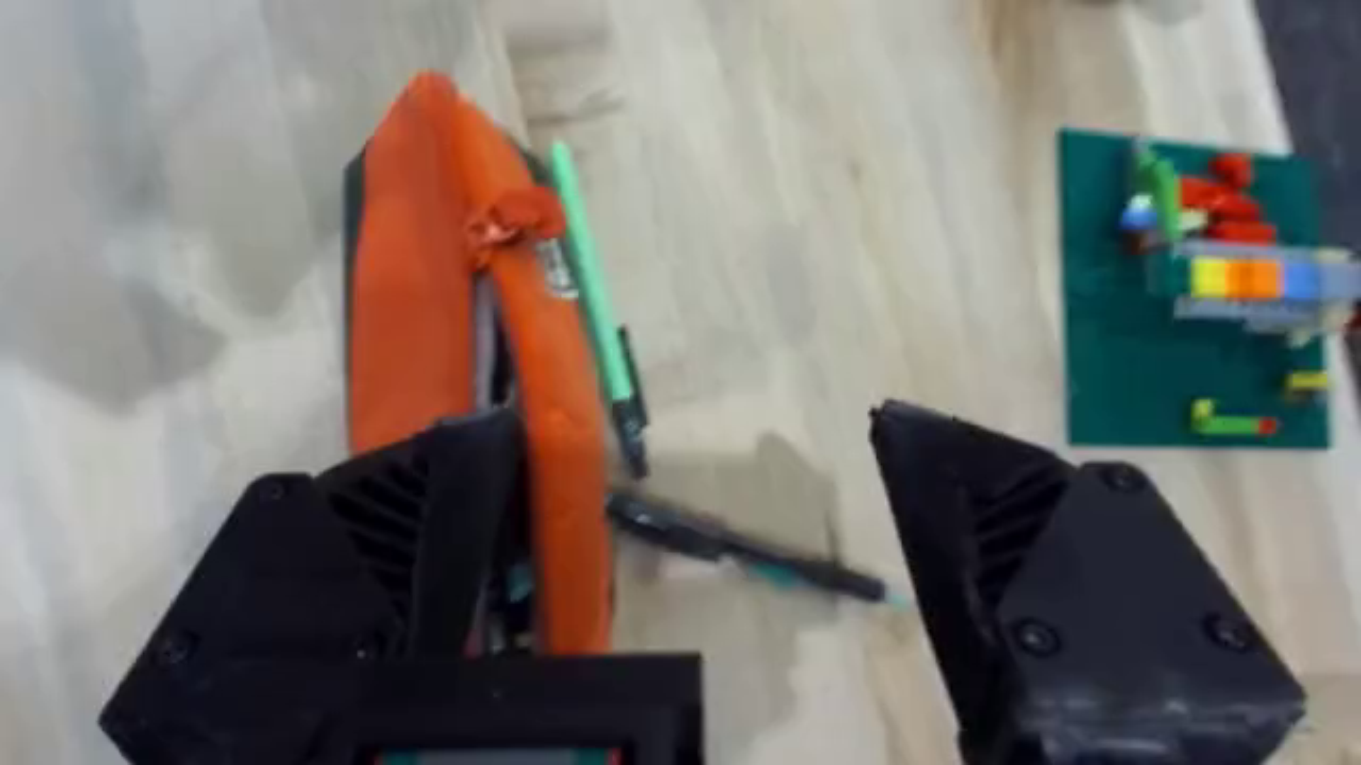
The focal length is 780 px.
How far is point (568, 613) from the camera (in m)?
0.217
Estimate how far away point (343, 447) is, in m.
0.303
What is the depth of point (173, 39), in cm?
30.0
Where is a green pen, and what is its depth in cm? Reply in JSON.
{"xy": [617, 368], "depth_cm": 32.2}
